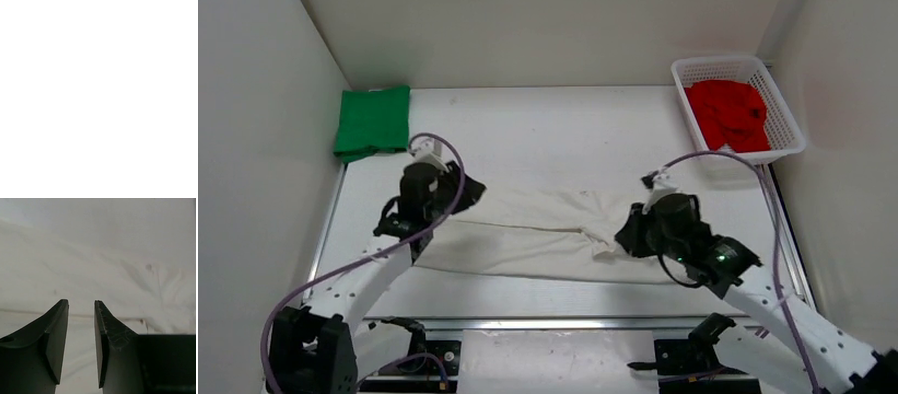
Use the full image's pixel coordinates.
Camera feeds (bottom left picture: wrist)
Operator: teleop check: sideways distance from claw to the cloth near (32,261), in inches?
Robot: 2.8 inches left
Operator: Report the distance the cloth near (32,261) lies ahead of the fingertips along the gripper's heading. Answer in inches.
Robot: About 4.4 inches
